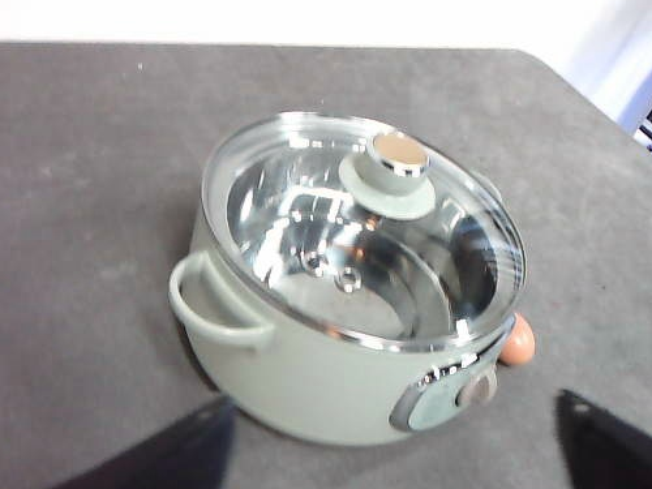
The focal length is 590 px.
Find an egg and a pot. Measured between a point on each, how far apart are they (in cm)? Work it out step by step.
Egg: at (520, 347), depth ~ 54.4 cm
Pot: at (347, 284), depth ~ 53.9 cm
Gap across the image ~ 16.9 cm
Depth gap = 54.4 - 53.9 = 0.5 cm
Straight-line distance = sqrt(gap across the image**2 + depth gap**2) = sqrt(16.9**2 + 0.5**2) = 16.9 cm
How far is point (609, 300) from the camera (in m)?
0.68
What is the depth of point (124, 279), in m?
0.48
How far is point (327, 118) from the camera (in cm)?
47.8
